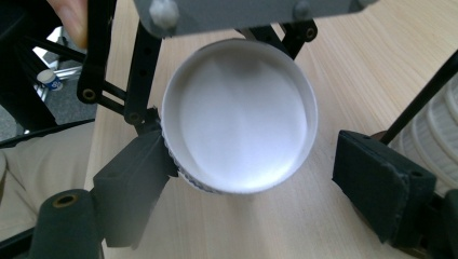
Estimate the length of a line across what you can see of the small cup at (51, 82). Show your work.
Real size ~ 11.9 cm
Edges: (41, 72), (58, 89)
Size in the image = sqrt((58 - 41)**2 + (89 - 72)**2) = 24 px
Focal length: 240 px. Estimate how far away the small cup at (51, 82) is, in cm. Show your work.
Depth = focal length * real size / size in the image = 240 * 11.9 / 24 = 119.0 cm
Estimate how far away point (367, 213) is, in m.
0.08
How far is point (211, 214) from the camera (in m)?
0.20
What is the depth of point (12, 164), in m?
0.32
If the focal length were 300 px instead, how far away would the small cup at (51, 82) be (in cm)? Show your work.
Depth = focal length * real size / size in the image = 300 * 11.9 / 24 = 148.8 cm
